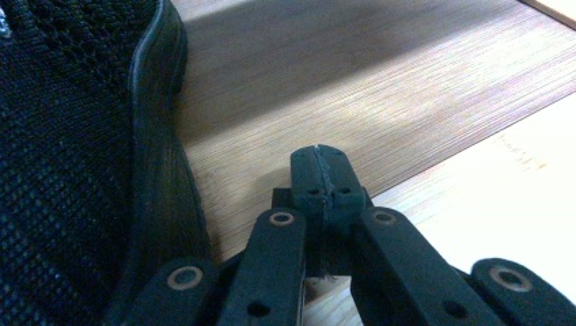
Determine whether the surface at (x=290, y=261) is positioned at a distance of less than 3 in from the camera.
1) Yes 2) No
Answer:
1
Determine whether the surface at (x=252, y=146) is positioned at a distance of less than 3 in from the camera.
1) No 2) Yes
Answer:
1
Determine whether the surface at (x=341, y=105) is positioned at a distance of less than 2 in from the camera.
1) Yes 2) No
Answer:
2
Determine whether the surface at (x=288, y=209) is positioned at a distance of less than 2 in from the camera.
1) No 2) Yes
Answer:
1
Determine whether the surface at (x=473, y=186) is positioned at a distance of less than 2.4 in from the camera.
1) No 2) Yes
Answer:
1
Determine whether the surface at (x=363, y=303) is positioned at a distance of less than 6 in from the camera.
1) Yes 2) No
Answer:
1
